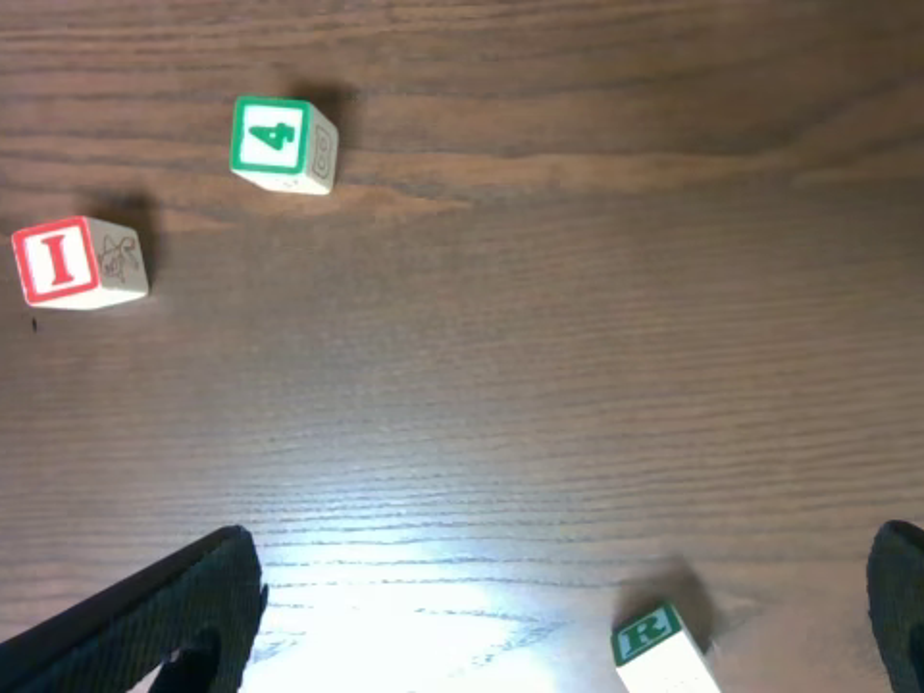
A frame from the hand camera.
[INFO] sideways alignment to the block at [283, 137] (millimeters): 105 left
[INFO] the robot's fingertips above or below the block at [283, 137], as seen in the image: below
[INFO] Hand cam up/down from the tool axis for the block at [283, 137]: up
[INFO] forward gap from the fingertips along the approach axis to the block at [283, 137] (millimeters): 177
